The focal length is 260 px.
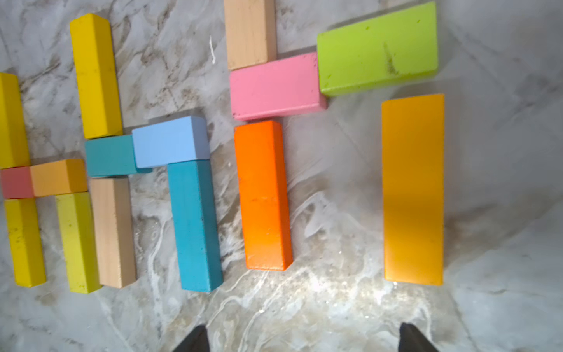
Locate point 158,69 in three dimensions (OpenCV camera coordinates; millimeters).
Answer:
(-95, -78, 221)

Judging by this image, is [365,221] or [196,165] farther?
[196,165]

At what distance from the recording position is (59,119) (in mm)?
283

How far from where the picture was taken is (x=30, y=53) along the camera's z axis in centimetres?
29.5

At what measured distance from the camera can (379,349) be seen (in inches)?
6.06

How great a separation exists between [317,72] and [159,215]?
0.171m

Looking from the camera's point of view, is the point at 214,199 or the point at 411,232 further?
the point at 214,199

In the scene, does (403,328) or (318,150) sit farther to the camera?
(318,150)

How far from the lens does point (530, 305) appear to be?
11.9cm

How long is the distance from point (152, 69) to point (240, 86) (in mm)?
95

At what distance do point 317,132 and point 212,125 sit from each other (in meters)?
0.082

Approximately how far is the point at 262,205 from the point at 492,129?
13.4 centimetres

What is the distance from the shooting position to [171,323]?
0.233 m

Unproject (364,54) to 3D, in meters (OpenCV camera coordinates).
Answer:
(0.045, -0.060, 0.139)

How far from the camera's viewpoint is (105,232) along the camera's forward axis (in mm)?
240

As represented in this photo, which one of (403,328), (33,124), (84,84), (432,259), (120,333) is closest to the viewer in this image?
(403,328)

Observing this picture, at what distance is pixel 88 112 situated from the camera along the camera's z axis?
9.37 inches

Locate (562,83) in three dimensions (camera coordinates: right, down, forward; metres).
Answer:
(0.130, -0.040, 0.112)

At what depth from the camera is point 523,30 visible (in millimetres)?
118

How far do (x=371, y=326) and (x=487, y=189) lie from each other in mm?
101

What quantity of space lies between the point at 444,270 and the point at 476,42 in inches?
4.44

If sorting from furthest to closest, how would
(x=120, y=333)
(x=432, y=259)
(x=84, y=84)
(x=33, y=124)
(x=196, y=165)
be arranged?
(x=33, y=124), (x=120, y=333), (x=84, y=84), (x=196, y=165), (x=432, y=259)

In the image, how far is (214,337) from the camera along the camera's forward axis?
213 millimetres
